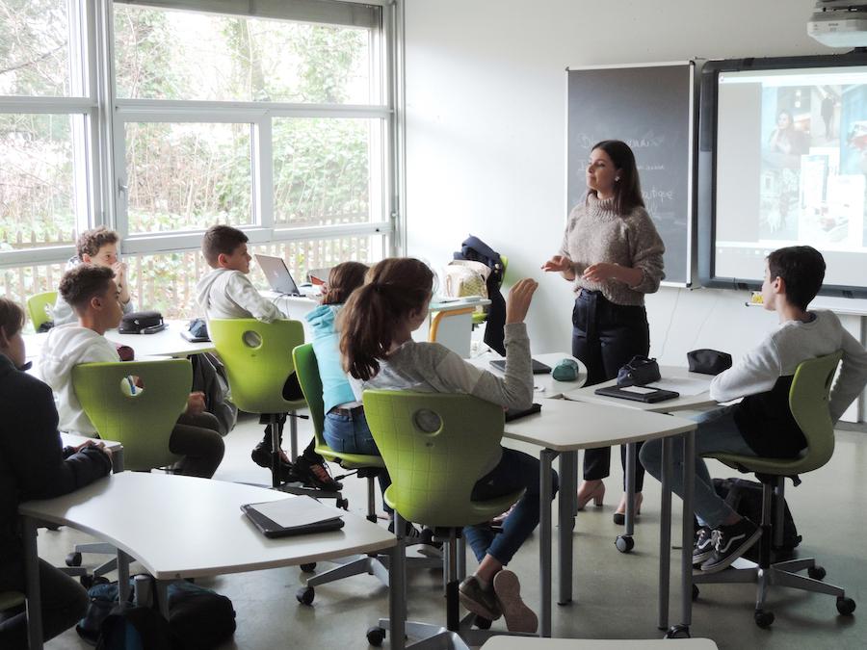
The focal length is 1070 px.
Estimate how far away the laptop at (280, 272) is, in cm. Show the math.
Edges: (255, 255), (300, 295)
Actual span ≈ 33.2 cm
Span in the image = √((300 − 255)² + (295 − 255)²) = 60 px
Depth = focal length × actual span ÷ span in the image = 1070 × 33.2 ÷ 60 = 592.1 cm
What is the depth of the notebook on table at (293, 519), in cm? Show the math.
Edges: (250, 522), (340, 511)
Actual span ≈ 19.8 cm
Span in the image = √((340 − 250)² + (522 − 511)²) = 91 px
Depth = focal length × actual span ÷ span in the image = 1070 × 19.8 ÷ 91 = 232.8 cm
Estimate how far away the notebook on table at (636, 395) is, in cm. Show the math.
Edges: (598, 388), (676, 398)
Actual span ≈ 25.9 cm
Span in the image = √((676 − 598)² + (398 − 388)²) = 79 px
Depth = focal length × actual span ÷ span in the image = 1070 × 25.9 ÷ 79 = 350.8 cm
